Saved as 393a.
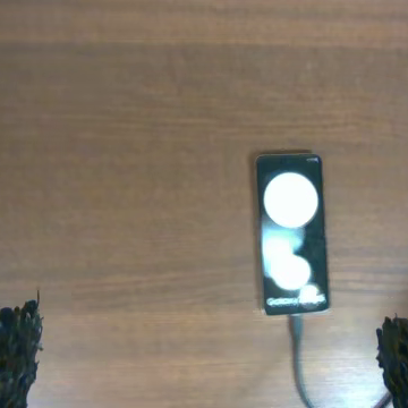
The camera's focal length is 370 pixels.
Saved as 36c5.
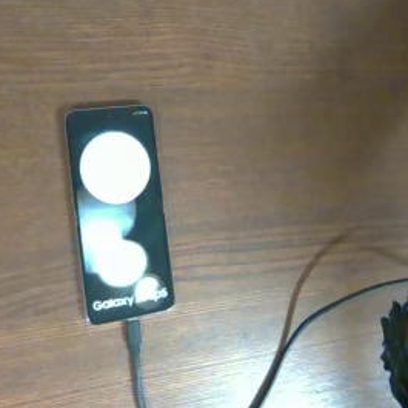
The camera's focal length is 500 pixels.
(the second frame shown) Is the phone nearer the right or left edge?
left
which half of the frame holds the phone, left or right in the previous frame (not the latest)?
right
